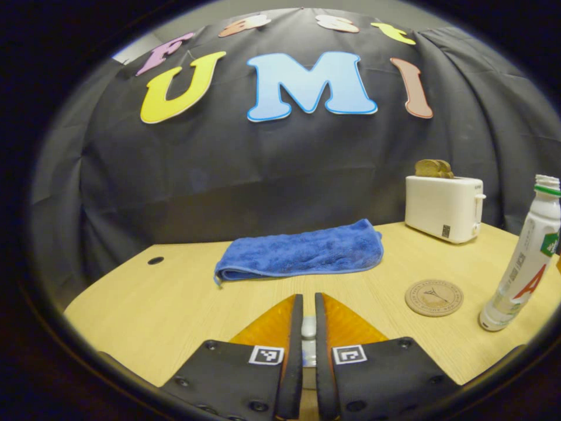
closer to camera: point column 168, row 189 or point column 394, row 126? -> point column 394, row 126
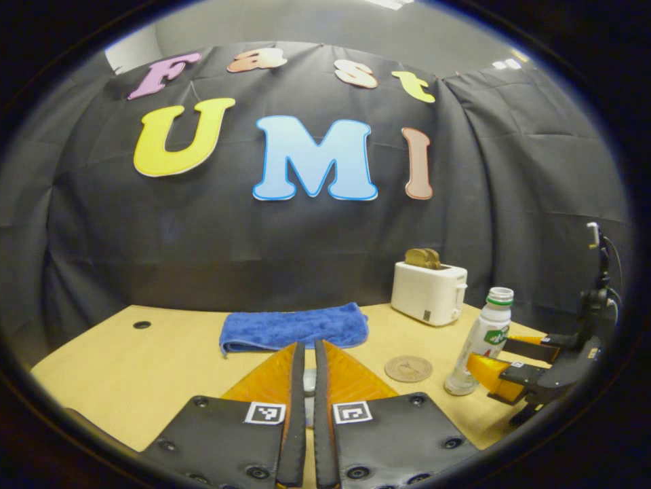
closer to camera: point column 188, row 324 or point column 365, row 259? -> point column 188, row 324
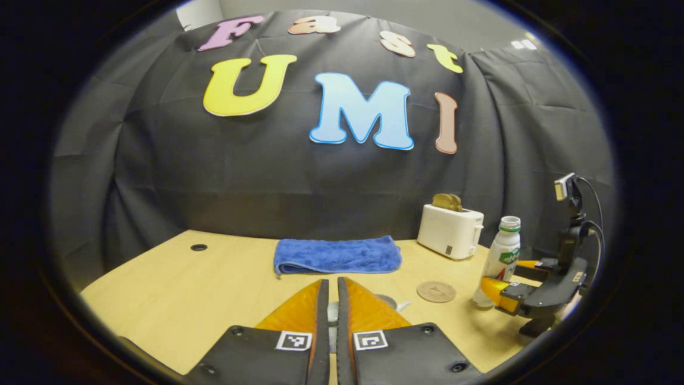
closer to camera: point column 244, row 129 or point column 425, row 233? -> point column 244, row 129
